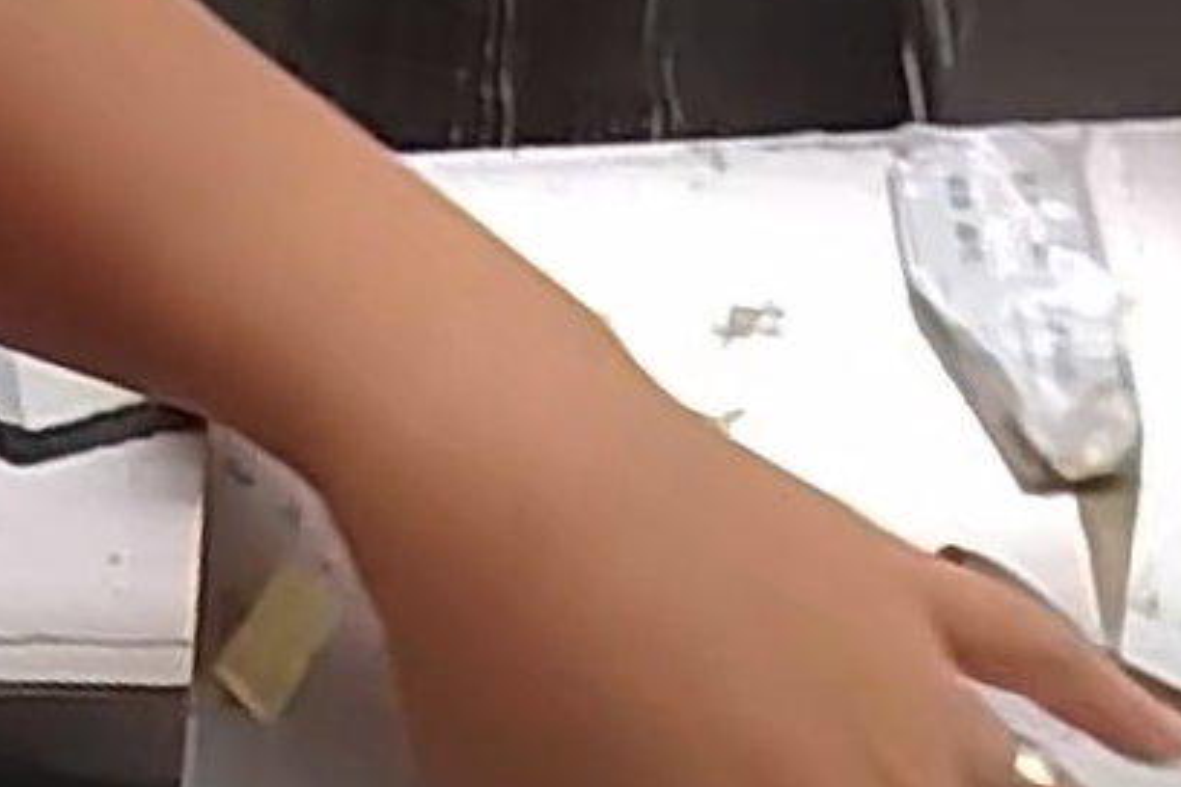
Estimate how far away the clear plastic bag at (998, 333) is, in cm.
39.1
